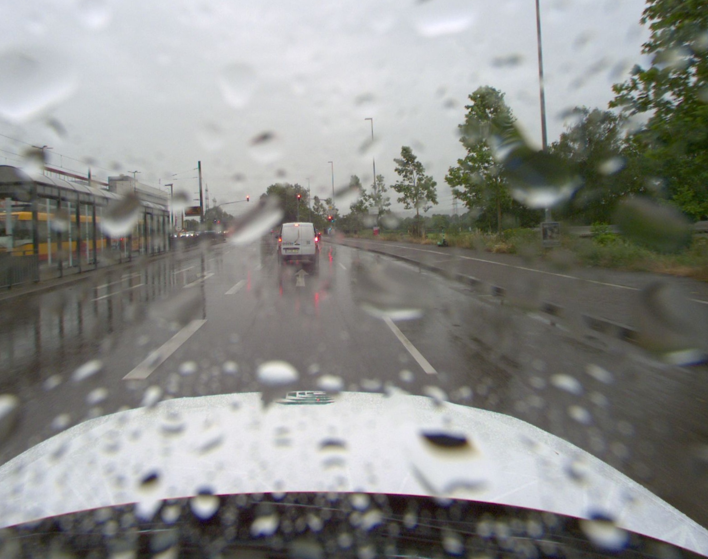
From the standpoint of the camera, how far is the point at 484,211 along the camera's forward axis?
243 ft

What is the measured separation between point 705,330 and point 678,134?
678 cm

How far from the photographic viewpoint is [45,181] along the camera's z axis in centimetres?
1170

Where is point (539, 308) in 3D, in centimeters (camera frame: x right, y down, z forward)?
(321, 46, 852)

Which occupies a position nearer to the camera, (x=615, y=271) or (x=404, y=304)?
(x=404, y=304)

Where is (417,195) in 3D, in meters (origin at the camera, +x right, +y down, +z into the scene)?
(4.82, -6.60, 35.17)

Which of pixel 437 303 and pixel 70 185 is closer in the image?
pixel 437 303

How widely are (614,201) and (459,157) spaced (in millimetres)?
41162

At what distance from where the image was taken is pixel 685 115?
1150 centimetres

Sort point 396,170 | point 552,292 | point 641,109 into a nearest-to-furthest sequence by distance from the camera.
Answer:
1. point 552,292
2. point 641,109
3. point 396,170

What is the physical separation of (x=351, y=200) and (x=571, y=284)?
51.3 m

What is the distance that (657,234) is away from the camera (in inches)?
1132

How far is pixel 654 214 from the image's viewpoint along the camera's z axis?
197 ft

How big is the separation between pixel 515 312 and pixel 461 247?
1646cm

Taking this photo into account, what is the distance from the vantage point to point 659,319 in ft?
22.8

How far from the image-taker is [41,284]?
34.7ft

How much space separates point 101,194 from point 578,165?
52.5m

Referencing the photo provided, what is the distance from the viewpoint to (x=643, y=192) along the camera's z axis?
6219 centimetres

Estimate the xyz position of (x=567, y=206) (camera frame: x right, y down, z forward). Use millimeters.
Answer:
(24978, -8880, 56104)

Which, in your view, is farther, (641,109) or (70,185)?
(70,185)

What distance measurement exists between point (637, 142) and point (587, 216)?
5205cm

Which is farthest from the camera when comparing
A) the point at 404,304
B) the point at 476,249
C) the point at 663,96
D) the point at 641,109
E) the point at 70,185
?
the point at 476,249

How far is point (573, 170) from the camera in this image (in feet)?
184
